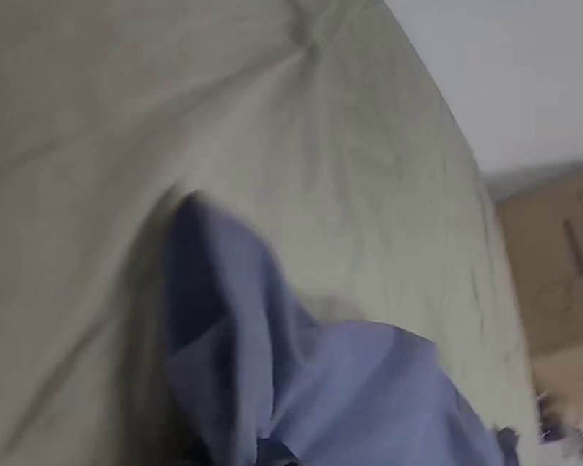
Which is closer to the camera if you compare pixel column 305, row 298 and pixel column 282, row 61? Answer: pixel column 305, row 298
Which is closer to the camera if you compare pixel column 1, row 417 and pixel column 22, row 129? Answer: pixel column 1, row 417
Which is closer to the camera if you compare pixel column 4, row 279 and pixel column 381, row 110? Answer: pixel column 4, row 279
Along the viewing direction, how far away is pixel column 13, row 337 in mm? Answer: 79
